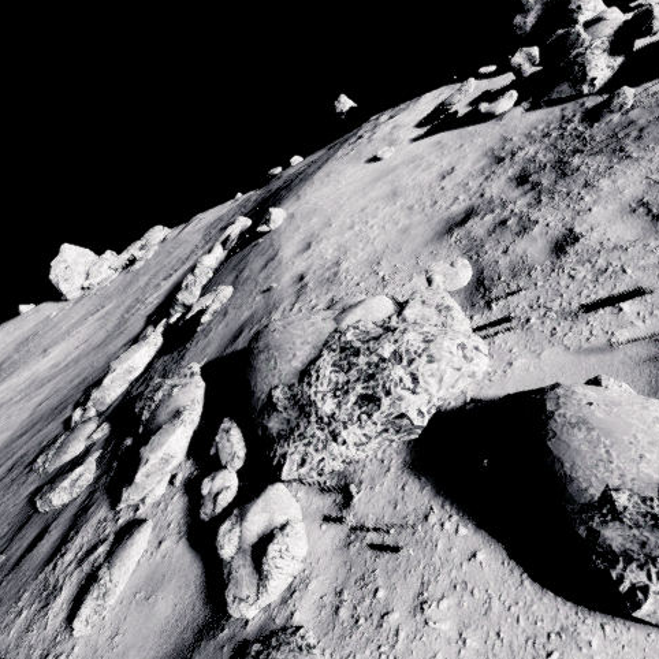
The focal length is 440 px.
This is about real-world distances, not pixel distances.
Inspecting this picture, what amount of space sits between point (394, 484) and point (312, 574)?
3.25ft

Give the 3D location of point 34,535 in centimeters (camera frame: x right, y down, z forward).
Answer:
(-427, 299, 677)

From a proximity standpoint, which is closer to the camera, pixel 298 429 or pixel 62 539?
pixel 298 429

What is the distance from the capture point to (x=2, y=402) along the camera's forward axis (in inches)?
690

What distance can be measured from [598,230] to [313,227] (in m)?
5.86

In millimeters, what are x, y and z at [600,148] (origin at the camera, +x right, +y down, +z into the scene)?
(4405, -2941, 6729)

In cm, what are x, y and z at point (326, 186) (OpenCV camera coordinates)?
(-6, -401, 1215)

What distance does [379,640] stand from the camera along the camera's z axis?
2999 millimetres

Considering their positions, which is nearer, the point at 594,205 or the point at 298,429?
the point at 298,429

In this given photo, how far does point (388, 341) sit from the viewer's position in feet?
13.0

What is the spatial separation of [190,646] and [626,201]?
6726 mm

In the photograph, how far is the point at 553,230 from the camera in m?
5.61

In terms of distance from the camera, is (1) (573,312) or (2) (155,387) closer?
(1) (573,312)

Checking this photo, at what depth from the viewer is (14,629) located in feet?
16.8

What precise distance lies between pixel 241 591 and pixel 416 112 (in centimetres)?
1400

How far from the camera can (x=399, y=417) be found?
3608 mm

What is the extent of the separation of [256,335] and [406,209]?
4.24m

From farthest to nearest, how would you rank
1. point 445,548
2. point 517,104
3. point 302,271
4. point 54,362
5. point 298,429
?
point 54,362
point 517,104
point 302,271
point 298,429
point 445,548

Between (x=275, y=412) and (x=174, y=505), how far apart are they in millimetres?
1796

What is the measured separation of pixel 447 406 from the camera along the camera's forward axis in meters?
4.27

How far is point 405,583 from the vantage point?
3204 mm

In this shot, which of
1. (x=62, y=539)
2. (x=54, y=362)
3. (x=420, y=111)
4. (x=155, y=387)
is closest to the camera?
(x=62, y=539)

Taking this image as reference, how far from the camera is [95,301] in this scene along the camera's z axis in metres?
24.5
